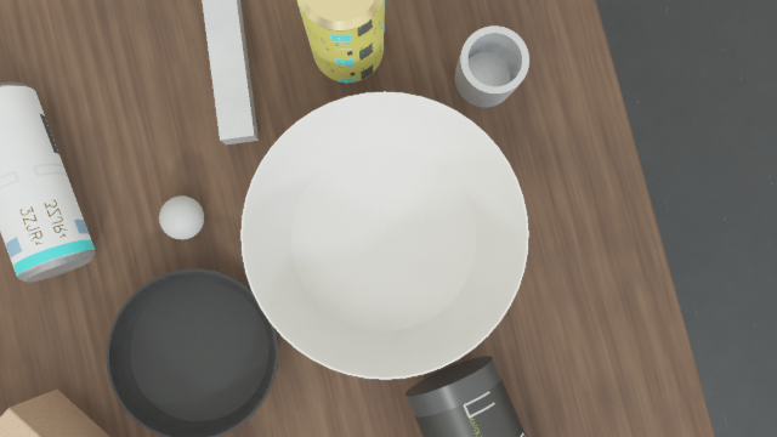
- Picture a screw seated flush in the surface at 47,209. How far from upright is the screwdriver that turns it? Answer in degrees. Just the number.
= 36
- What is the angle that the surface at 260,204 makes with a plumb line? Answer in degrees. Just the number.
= 12
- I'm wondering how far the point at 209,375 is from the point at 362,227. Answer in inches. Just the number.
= 6.1
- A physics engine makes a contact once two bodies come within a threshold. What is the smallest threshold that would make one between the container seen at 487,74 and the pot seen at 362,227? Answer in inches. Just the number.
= 1.2
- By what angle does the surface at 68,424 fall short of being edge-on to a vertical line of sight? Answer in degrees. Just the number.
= 0
